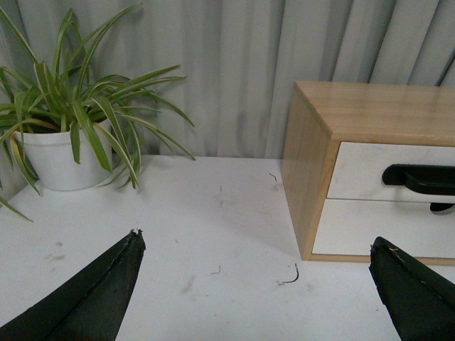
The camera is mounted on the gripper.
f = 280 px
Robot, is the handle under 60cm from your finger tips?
yes

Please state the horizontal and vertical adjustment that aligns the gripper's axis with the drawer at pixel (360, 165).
right by 15.3cm and down by 9.1cm

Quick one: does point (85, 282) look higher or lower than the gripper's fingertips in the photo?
lower

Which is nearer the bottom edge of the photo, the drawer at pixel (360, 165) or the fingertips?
the fingertips

